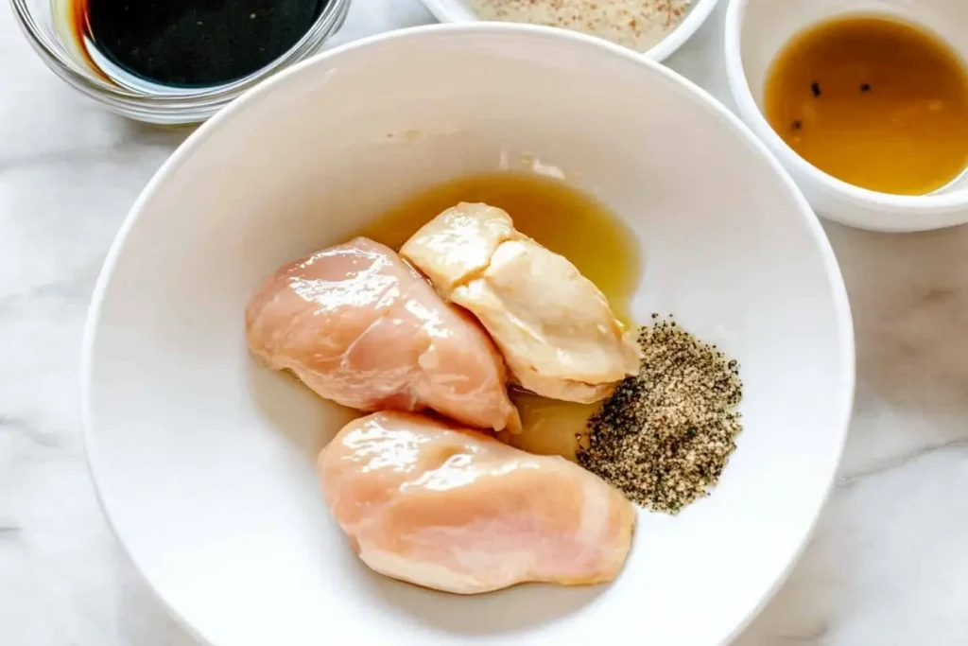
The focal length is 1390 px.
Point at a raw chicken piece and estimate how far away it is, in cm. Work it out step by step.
Position in the image: (470, 508)
Opposite edges: (321, 473), (630, 546)
Size in pixels = √((630 - 321)² + (546 - 473)²) = 318 px
Physical size ≈ 11.0 cm
Depth = focal length · physical size / size in pixels = 1390 · 11.0 / 318 = 48.1 cm
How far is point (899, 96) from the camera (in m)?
0.552
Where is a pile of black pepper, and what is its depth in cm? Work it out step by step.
Position in the image: (668, 421)
Opposite edges: (633, 500), (700, 341)
Size in pixels = √((700 - 633)² + (500 - 341)²) = 173 px
Physical size ≈ 6.3 cm
Depth = focal length · physical size / size in pixels = 1390 · 6.3 / 173 = 50.6 cm
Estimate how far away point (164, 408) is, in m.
0.497
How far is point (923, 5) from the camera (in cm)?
56.3
